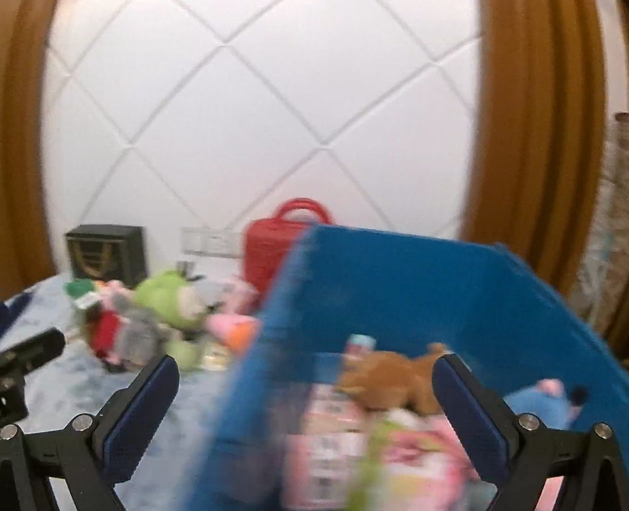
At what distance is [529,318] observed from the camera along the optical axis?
0.398m

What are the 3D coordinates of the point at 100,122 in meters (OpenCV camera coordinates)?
(-0.690, -0.442, 0.756)

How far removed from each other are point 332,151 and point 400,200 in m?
0.242

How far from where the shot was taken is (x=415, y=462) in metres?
0.225

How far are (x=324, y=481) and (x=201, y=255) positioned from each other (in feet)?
2.633

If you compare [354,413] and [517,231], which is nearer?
[354,413]

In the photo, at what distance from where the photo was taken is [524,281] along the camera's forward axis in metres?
0.434

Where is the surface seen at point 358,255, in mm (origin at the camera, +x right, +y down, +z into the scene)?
(87, 1, 606)

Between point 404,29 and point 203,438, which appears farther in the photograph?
point 404,29

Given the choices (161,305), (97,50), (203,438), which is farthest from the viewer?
(97,50)

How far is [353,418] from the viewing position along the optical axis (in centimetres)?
43.1

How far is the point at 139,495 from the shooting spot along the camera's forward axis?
0.972 ft

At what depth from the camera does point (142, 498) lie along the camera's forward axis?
293 millimetres

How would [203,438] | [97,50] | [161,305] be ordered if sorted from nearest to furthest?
[203,438] → [161,305] → [97,50]

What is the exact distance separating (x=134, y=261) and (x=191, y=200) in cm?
26.6

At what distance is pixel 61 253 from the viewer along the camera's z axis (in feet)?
2.998

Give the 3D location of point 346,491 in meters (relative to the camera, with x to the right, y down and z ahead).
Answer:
(0.033, 0.228, 0.234)

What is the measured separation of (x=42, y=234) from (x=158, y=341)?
0.805 m

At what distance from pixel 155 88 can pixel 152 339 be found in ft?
2.341

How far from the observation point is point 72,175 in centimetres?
81.3

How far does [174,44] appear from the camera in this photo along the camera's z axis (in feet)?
2.246

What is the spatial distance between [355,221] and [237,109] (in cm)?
47.0

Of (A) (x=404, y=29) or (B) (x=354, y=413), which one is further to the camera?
(A) (x=404, y=29)
